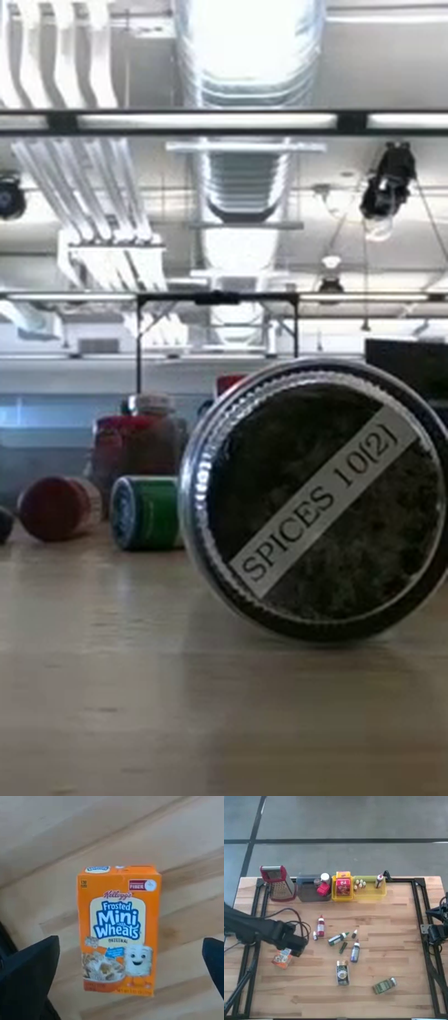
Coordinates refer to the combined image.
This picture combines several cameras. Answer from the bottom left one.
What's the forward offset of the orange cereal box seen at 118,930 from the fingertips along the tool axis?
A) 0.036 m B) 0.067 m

B

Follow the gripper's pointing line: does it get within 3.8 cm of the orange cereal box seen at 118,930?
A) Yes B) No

A

